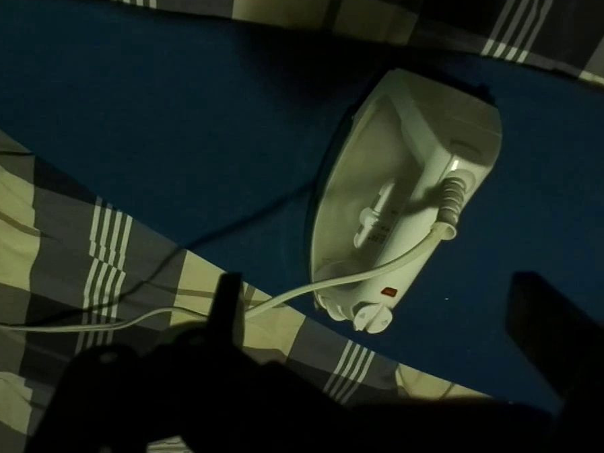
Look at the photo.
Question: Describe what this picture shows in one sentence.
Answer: A white clothes iron with a pale cord rests on a dark blue surface, with checked cloth around it and dark gripper parts along the bottom of the view.

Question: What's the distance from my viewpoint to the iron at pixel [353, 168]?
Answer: around 15.7 in

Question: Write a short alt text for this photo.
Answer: A white iron on a blue surface beside checked fabric in dim light.

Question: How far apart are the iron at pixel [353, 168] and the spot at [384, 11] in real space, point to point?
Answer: around 4.8 in

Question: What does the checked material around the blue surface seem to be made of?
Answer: Woven fabric

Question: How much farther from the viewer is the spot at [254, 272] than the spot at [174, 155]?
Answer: around 2.9 in

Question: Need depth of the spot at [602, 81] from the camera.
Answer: around 16.4 in

